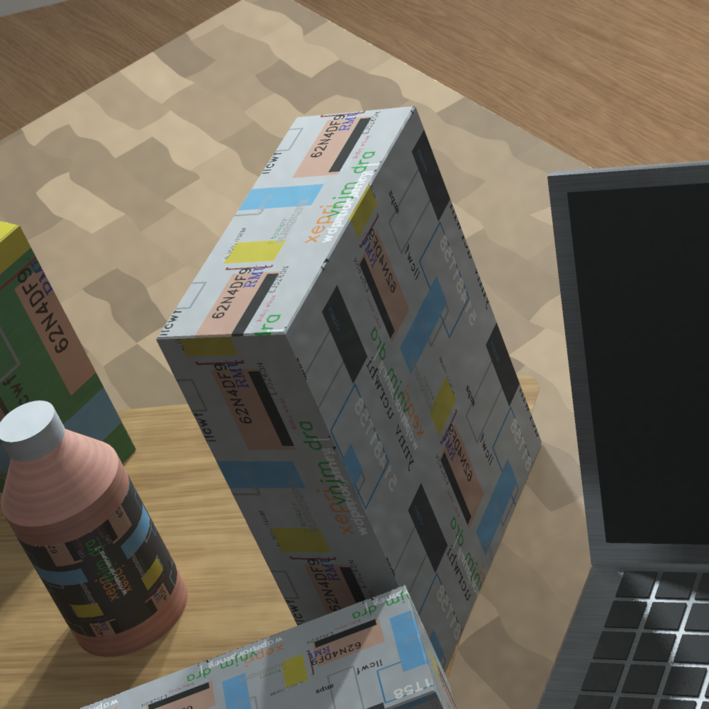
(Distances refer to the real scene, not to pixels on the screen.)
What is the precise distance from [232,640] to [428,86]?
508mm

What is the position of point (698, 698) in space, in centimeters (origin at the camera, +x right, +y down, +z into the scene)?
(14.8, 14.7, 91.9)

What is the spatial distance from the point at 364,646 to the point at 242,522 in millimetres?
221

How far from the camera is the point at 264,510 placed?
95.8 centimetres

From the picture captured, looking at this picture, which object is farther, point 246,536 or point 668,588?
point 246,536

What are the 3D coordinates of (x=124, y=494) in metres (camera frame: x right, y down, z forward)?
(-0.113, 0.069, 1.055)

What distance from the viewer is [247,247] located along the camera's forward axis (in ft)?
3.08

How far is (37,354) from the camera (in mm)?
1159

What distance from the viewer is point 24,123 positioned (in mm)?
3276

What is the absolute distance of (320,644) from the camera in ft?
3.10

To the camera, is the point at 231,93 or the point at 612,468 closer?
the point at 612,468

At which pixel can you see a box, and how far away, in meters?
(356, 376), 0.931 meters

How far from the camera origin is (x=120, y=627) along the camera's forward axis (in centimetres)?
107.6

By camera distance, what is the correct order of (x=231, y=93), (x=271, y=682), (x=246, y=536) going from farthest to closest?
(x=231, y=93) > (x=246, y=536) > (x=271, y=682)

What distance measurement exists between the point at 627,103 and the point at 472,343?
5.734 ft

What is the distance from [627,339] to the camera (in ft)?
3.19

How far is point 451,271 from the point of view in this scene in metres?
1.02

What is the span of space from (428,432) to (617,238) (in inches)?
4.92
